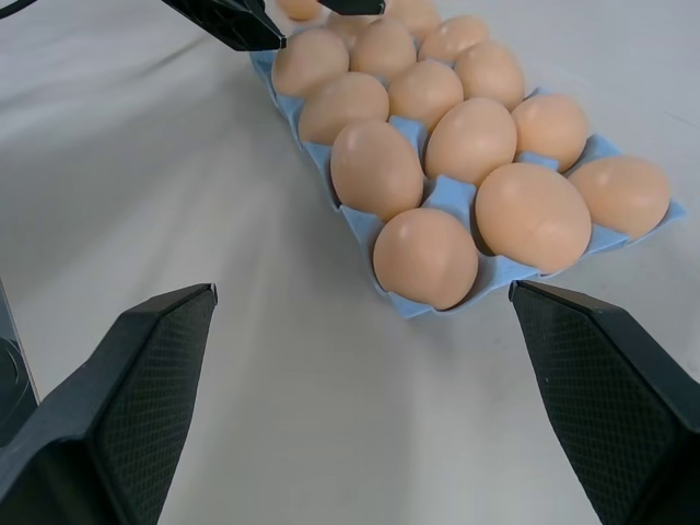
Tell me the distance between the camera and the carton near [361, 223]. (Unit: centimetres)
Depth: 17.7 cm.
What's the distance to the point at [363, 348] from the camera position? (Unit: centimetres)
17.6 cm.
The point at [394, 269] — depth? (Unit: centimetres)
I'd estimate 15.9 cm.
